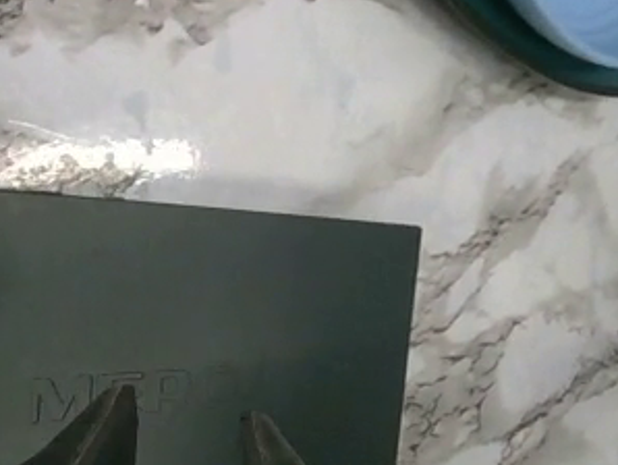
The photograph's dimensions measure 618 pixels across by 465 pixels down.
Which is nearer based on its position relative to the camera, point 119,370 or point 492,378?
point 119,370

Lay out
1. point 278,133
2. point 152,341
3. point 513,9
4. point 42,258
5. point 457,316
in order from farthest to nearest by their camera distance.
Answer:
point 457,316 > point 513,9 > point 278,133 > point 152,341 > point 42,258

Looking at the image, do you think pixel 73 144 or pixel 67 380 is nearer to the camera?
pixel 67 380

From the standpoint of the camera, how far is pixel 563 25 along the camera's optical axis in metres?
0.295

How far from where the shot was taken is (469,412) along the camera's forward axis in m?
0.341

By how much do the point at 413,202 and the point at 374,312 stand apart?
6.3 centimetres

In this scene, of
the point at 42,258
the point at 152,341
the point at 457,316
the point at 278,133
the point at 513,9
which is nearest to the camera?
the point at 42,258

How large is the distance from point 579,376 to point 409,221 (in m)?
0.147

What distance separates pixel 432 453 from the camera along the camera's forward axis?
0.327 m

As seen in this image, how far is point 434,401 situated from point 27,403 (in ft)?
0.609

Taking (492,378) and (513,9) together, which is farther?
(492,378)

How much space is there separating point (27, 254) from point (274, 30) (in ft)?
0.382

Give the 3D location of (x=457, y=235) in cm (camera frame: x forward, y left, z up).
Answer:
(32.8, -5.7, -0.2)

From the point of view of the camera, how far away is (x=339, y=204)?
0.931 ft

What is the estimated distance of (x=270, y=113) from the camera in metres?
0.261

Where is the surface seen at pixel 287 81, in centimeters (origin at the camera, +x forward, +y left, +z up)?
(26.5, 0.8, 4.7)

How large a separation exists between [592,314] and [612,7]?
0.137m

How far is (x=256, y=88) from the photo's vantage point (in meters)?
0.256

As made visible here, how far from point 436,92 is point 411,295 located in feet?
0.274

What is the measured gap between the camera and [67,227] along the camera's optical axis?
188mm

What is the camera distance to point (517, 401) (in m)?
0.364

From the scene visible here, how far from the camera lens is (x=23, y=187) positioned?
0.677ft

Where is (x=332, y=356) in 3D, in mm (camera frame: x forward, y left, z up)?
(249, -7, -38)
